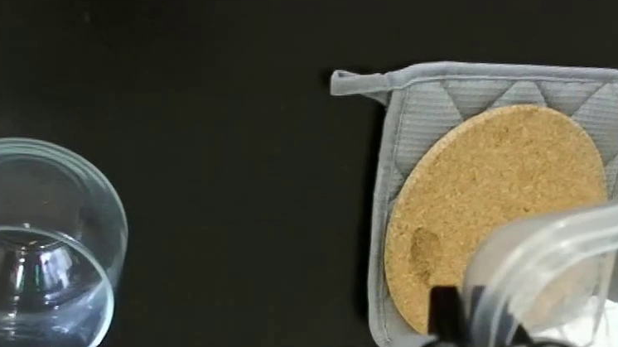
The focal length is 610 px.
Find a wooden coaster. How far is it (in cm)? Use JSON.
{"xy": [510, 169], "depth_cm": 40.8}
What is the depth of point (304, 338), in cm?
43.3
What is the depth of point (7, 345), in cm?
30.2
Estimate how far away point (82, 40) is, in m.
0.296
